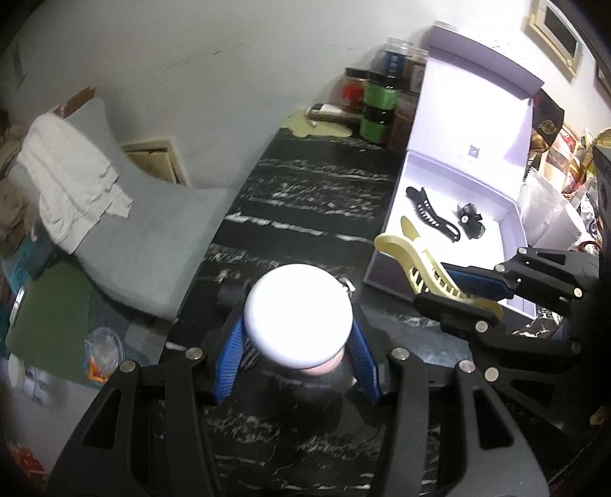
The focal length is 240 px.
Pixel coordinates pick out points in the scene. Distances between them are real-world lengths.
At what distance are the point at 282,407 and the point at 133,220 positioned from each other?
0.752 meters

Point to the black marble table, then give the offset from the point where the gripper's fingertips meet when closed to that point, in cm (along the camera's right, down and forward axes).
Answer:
(306,198), offset (1.2, -10.2, 21.0)

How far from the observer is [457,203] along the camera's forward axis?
336mm

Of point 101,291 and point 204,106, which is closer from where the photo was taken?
point 204,106

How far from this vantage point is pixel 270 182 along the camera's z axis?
0.365 metres

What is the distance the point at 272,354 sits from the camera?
88mm

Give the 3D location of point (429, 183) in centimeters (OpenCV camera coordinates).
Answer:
(22.5, -10.5, 34.6)

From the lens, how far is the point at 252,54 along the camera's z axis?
0.444m

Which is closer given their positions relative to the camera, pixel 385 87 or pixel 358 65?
pixel 385 87

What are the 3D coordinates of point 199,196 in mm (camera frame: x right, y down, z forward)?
(-348, -170, 765)

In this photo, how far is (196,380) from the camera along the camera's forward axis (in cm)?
6.5

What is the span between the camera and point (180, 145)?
715mm

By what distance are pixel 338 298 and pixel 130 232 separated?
2.538 feet

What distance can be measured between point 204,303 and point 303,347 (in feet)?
0.617

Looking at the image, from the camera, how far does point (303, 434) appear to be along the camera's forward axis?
0.161 m

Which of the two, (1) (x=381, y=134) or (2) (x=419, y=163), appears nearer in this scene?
(2) (x=419, y=163)

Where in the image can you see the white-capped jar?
(299, 319)

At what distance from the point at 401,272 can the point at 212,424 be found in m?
0.239

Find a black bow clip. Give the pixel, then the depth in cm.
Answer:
[470,219], 28.8 cm

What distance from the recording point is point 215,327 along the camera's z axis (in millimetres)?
226
